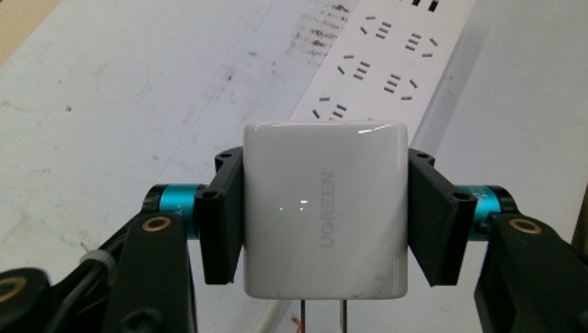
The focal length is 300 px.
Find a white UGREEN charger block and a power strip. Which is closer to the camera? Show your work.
White UGREEN charger block: at (327, 169), depth ≈ 9.3 cm
Power strip: at (376, 79), depth ≈ 22.9 cm
Comparison: 9.3 < 22.9
Answer: white UGREEN charger block
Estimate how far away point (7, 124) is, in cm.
27.1
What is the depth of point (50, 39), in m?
0.297
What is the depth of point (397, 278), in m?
0.092
